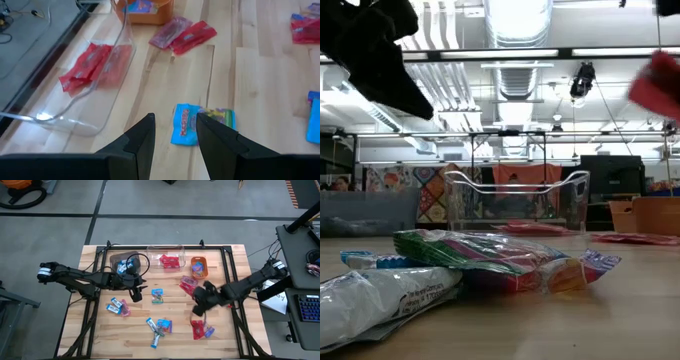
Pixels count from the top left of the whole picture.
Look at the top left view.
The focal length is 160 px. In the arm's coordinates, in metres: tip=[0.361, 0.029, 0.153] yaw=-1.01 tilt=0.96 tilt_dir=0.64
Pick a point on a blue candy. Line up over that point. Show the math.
Blue candy: pixel (186, 124)
Spot straight below the gripper: (180, 164)
Offset right in the image ~ 0.012 m
Offset up in the image ~ 0.057 m
Image right, in the arm's axes = (cos(yaw), sin(yaw)) = (cos(-1.01), sin(-1.01)) = (0.532, -0.847)
Image up, in the arm's axes = (-sin(yaw), cos(yaw)) = (0.847, 0.532)
Move = offset right * image right + offset up * image up = 0.012 * (0.532, -0.847) + 0.057 * (0.847, 0.532) = (0.055, 0.020) m
New position = tip + move = (0.361, 0.029) + (0.055, 0.020) = (0.416, 0.049) m
Length of the move = sqrt(0.055**2 + 0.020**2) = 0.059 m
Lined up to begin with (within 0.02 m)? 0.059 >= 0.02, so no
